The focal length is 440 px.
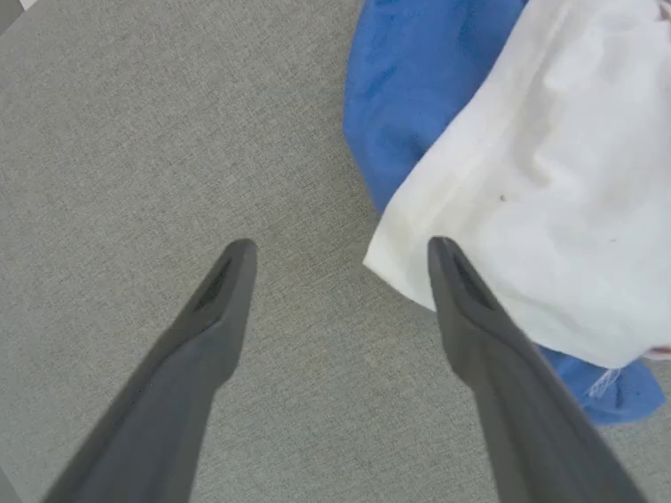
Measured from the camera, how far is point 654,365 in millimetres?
184

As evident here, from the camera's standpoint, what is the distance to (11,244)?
0.779 feet

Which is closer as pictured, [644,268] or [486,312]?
[486,312]

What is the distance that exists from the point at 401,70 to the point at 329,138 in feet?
0.135

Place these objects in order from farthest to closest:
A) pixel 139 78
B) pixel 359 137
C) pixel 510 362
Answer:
1. pixel 139 78
2. pixel 359 137
3. pixel 510 362

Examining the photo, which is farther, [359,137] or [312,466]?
[312,466]

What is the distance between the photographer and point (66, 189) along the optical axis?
22.2 cm

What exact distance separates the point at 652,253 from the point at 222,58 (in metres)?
0.187

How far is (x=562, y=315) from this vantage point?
149mm

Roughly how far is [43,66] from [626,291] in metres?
0.282

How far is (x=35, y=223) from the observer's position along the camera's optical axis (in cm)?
23.0

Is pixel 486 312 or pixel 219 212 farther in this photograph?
pixel 219 212

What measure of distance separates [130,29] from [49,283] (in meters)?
0.144

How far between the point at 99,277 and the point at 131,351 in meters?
0.043

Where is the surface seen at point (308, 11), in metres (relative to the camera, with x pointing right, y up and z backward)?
(-0.012, 0.104, -0.180)

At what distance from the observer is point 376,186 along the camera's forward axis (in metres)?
0.174

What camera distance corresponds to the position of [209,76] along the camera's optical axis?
0.638 feet

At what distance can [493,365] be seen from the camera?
7.5 cm

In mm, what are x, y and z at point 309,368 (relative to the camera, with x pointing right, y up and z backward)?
(-13, -56, -212)

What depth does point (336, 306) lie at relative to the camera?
0.203 metres

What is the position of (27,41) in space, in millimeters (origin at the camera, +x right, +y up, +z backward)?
(-165, 112, -215)

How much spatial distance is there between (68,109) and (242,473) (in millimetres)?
212

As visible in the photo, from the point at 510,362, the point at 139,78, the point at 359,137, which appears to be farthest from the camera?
the point at 139,78
